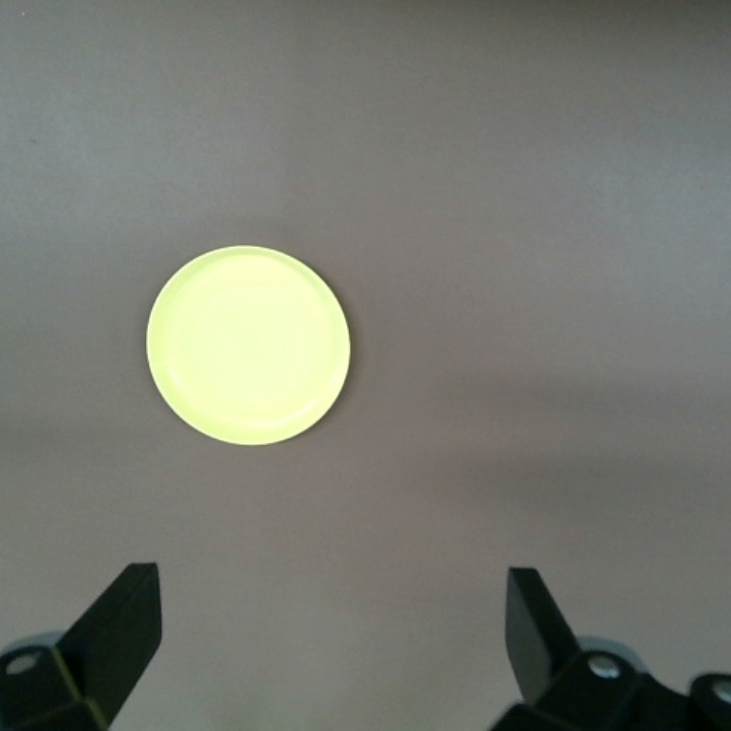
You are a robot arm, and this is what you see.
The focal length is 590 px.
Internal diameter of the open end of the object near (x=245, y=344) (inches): 6.8
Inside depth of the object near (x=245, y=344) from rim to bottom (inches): 0.5
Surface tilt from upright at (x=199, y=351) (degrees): 88
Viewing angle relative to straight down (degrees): 11
